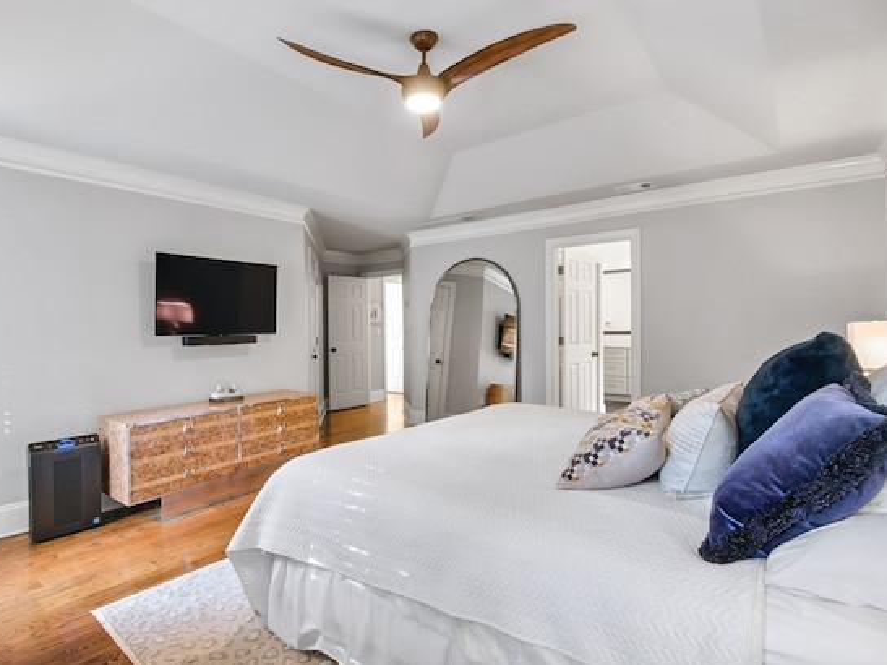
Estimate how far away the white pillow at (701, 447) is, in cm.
147.8
